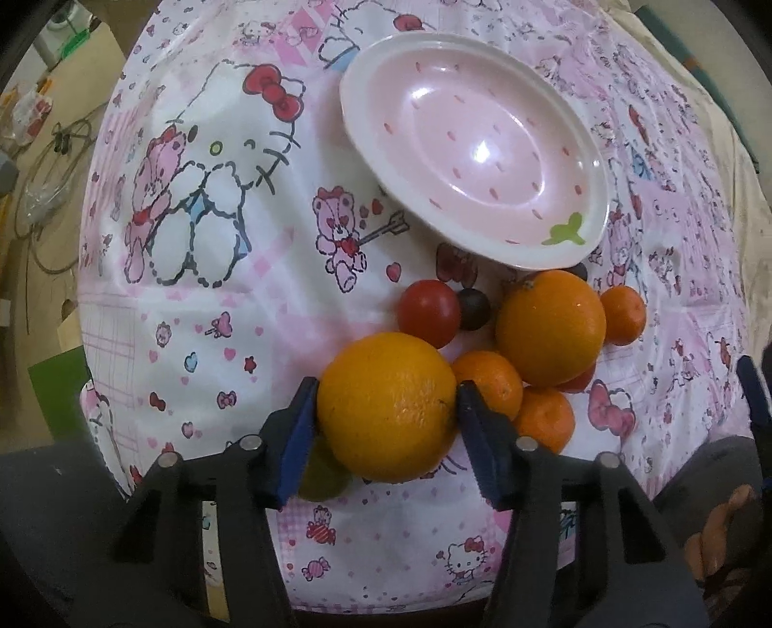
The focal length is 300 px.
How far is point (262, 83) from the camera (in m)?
0.118
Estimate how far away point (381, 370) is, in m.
0.100
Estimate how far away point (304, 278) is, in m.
0.128
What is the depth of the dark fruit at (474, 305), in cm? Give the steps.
Actual span ≈ 2.1 cm
Opposite edges: (472, 288), (477, 329)
Apparent span = √((477 − 472)² + (329 − 288)²) = 41 px
Distance from the camera = focal length × actual span / apparent span = 300 × 2.1 / 41 = 15.4 cm
